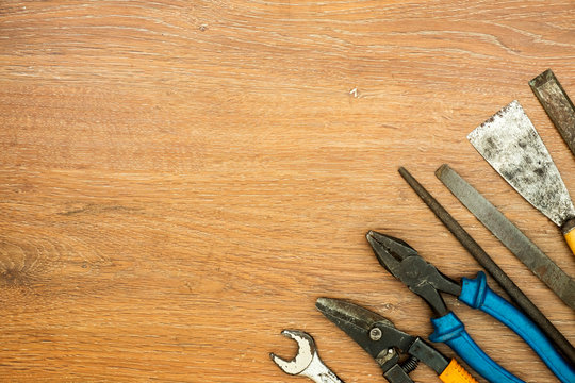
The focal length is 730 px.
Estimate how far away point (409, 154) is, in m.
0.517
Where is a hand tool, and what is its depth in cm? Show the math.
Pixel: (509, 235)
Endpoints: (440, 167), (574, 298)
Apparent size = √((574 − 440)² + (298 − 167)²) = 187 px
Physical size ≈ 13.0 cm
Depth = focal length × physical size / apparent size = 730 × 13.0 / 187 = 50.7 cm
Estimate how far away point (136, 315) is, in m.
0.529
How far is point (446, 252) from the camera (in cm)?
51.5
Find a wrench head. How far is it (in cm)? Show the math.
Pixel: (300, 354)
Endpoints: (288, 372), (306, 333)
Apparent size = √((306 − 288)² + (372 − 333)²) = 43 px
Physical size ≈ 3.1 cm
Depth = focal length × physical size / apparent size = 730 × 3.1 / 43 = 52.6 cm
